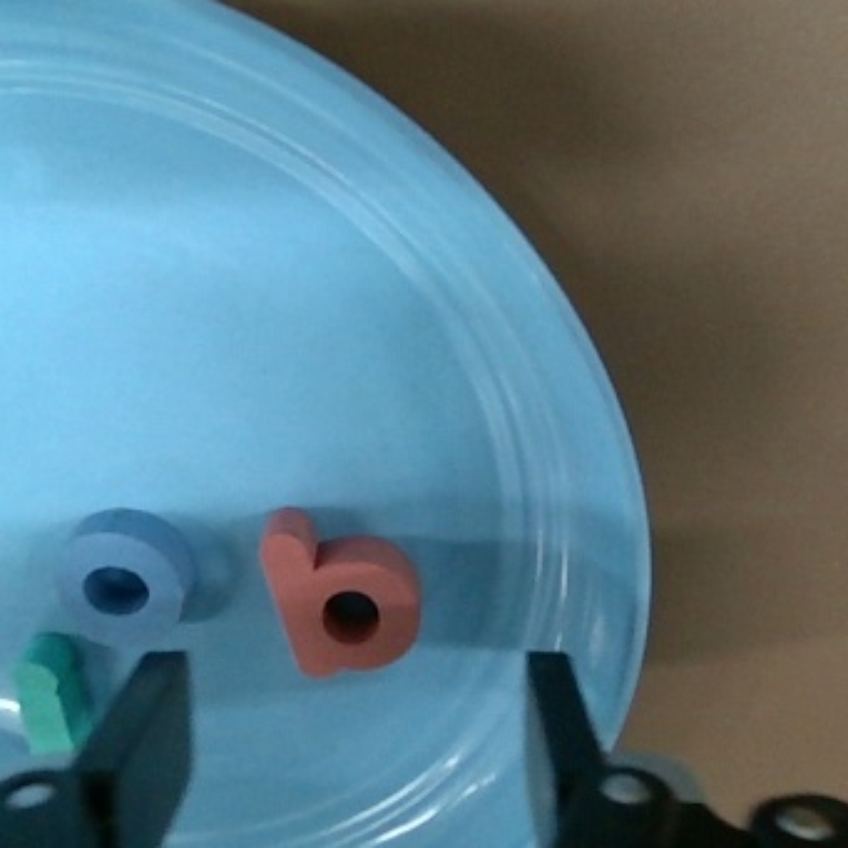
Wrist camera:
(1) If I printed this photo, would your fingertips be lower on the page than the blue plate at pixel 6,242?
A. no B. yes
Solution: B. yes
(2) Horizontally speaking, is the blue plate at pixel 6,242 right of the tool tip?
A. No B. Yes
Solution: A. No
